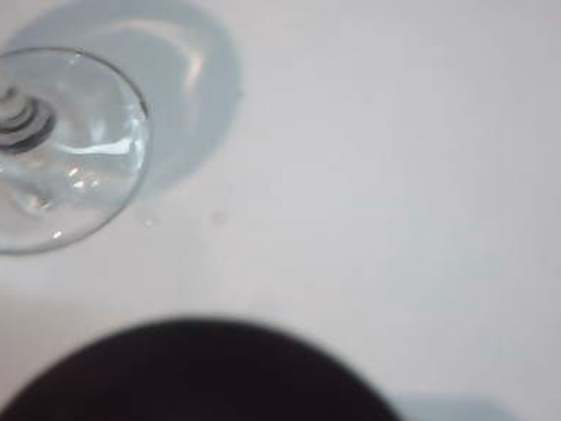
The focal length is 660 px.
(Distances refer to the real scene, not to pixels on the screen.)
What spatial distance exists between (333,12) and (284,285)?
0.331 ft

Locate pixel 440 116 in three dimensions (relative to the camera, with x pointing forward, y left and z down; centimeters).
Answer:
(21.3, -5.2, -3.1)

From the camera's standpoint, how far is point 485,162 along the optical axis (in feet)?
0.676

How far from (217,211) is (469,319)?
7.9 cm

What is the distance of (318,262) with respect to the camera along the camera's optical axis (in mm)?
193

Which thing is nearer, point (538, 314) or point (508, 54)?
point (538, 314)

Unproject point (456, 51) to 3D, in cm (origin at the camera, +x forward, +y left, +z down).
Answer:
(22.3, -6.0, -5.4)

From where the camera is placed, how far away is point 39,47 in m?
0.223

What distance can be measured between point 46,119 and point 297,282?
9.0 cm

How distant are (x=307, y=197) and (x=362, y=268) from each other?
1.08 inches

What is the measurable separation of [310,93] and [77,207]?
8.2cm

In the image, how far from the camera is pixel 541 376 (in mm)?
181

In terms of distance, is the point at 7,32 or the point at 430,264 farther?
the point at 7,32

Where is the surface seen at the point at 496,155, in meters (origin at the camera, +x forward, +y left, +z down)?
(0.207, -0.068, -0.017)

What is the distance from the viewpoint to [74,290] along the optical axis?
19.0 cm

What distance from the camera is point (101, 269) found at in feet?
0.632

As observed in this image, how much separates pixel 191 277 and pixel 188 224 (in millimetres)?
16

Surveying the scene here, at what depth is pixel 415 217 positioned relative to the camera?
7.83 inches

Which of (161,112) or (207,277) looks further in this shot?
(161,112)

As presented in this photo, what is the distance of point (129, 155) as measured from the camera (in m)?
0.204

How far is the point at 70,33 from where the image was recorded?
0.226m
